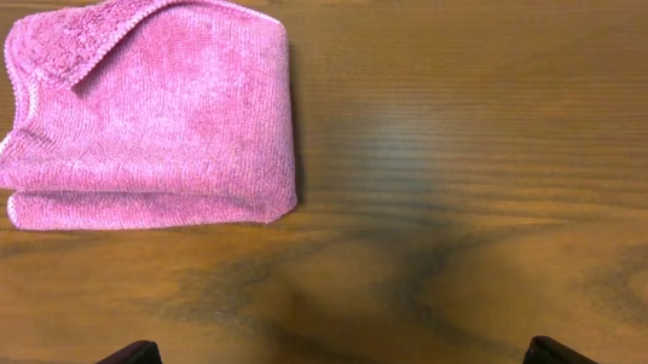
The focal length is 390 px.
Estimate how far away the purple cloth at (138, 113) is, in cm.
20.7
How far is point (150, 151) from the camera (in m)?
0.194
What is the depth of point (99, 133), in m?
0.204
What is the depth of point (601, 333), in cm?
19.0
